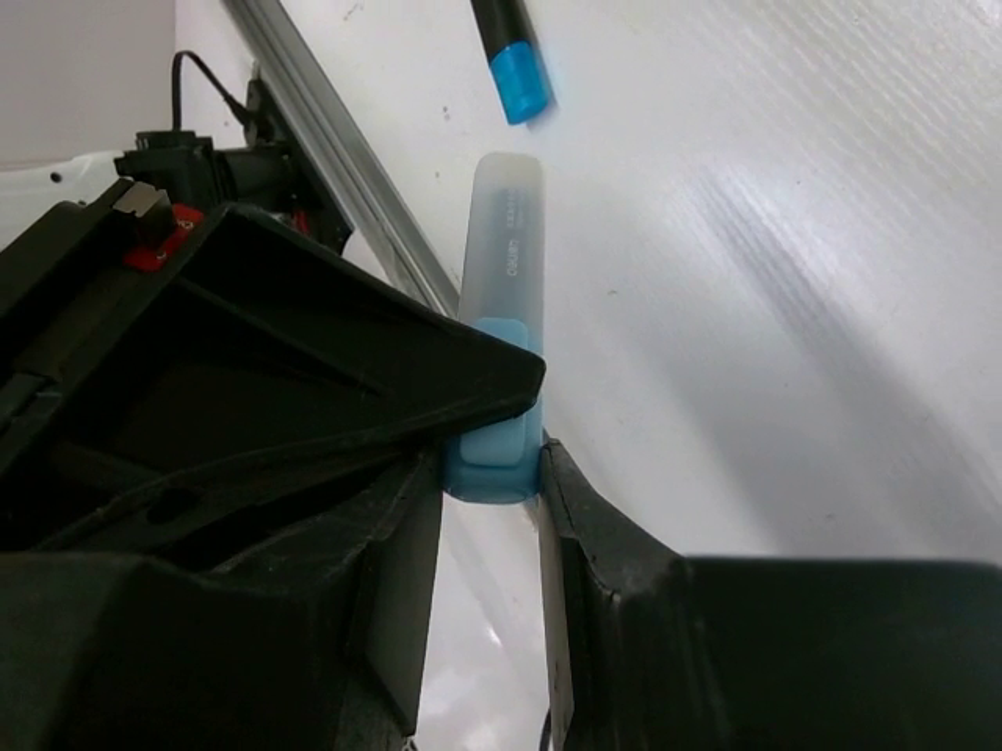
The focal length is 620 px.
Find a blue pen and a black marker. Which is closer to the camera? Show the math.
Blue pen: at (501, 282), depth ≈ 15.9 cm
Black marker: at (509, 53), depth ≈ 30.9 cm
Compare the depths: 15.9 < 30.9
Answer: blue pen
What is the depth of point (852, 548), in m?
0.260
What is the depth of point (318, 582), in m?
0.063
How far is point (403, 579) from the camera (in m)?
0.094
